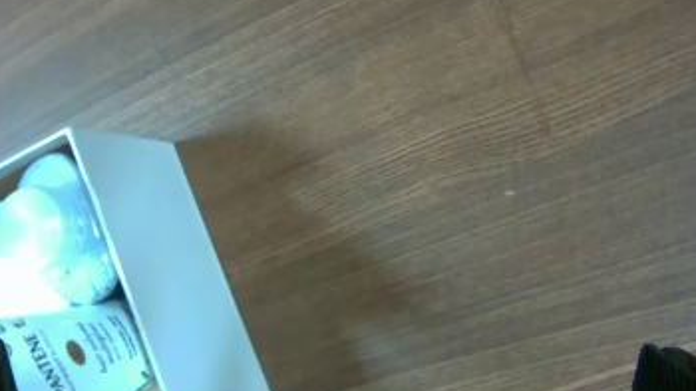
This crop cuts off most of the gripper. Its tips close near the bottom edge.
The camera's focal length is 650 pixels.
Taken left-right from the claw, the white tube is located 5.2 in left.
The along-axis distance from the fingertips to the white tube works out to 6.7 in.
